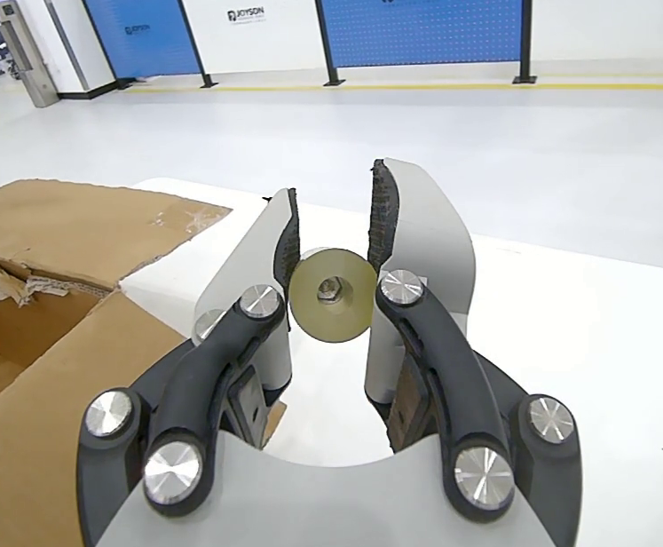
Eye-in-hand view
[request] Given the spot at (15, 535) and the small yellowish disc at (329, 305), return the one closer to the camera.
[reply] Of the spot at (15, 535) and the small yellowish disc at (329, 305), the one in front from the camera's view is the small yellowish disc at (329, 305).
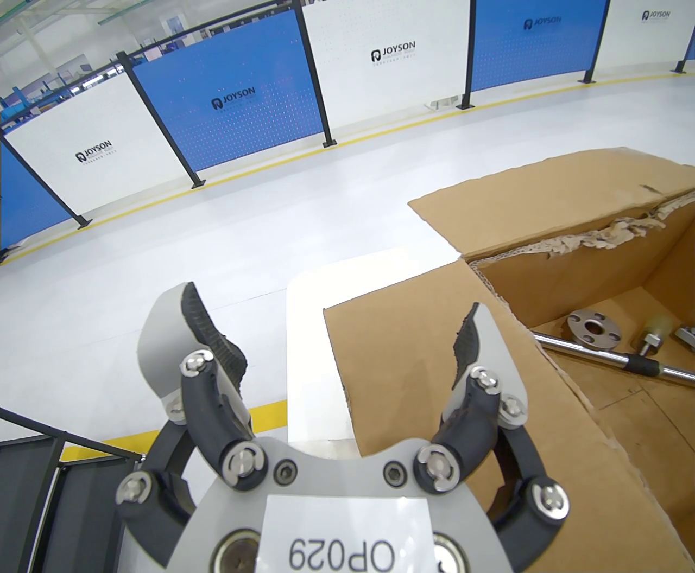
[request] Given the round flange at (594, 328) and the spot at (300, 83), return the one closer to the camera.
[reply] Of the round flange at (594, 328) and the spot at (300, 83), the one in front from the camera's view is the round flange at (594, 328).
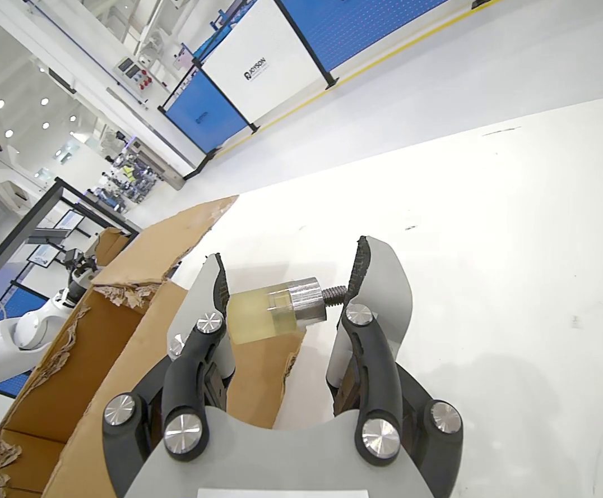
[request] Given the small threaded stud at (286, 308) and the spot at (579, 234), return the one closer to the camera.
[reply] Of the small threaded stud at (286, 308) and the spot at (579, 234), the one in front from the camera's view is the small threaded stud at (286, 308).
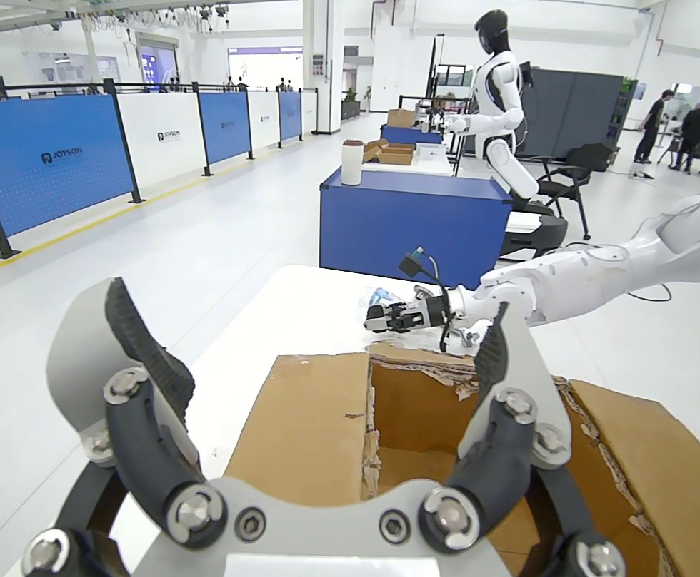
[request] Given the spot at (504, 210) and the blue-and-white barrier panels at (39, 159), return the one closer to the camera.
[reply] Of the spot at (504, 210) and the blue-and-white barrier panels at (39, 159), the one in front from the camera's view is the spot at (504, 210).
